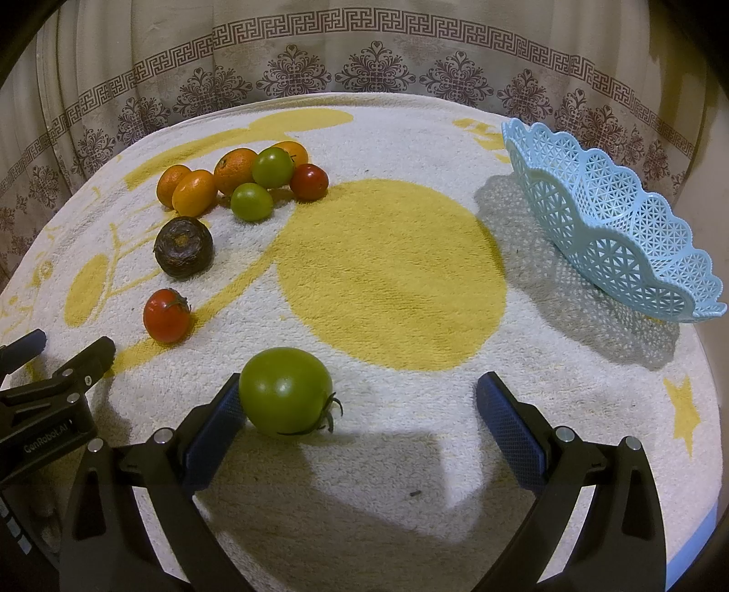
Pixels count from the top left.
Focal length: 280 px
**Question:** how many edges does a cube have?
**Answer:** A cube has 12 edges.

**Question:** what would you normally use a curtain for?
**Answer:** It's used to cover a window or opening for privacy or to block light.

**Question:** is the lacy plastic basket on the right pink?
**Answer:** No, it's light blue.

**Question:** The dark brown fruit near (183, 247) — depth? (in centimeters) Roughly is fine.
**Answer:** I'd estimate 14 cm.

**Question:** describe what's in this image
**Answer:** Robot gripper jaws over a yellow and white towel-like cloth with small tomatoes and other round fruits on it, a plastic basket on the right and a curtain behind.

